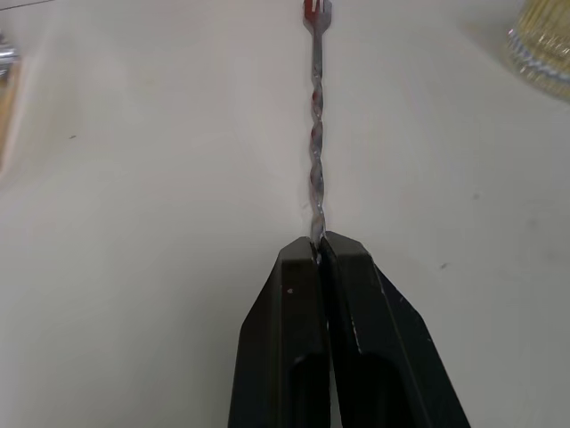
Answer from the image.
Comparing the spot at pixel (103, 326) and the spot at pixel (340, 303), the more distant object is the spot at pixel (103, 326).
In camera coordinates, the spot at pixel (558, 105) has a depth of 14.4 cm.
The distance from the spot at pixel (340, 303) to the spot at pixel (341, 194) is 5.5 cm.
The spot at pixel (37, 79) appears at a camera distance of 16.8 cm.
The spot at pixel (191, 396) is at a depth of 8.2 cm.
Between the spot at pixel (341, 194) and the spot at pixel (112, 365), the one more in the foreground is the spot at pixel (112, 365).
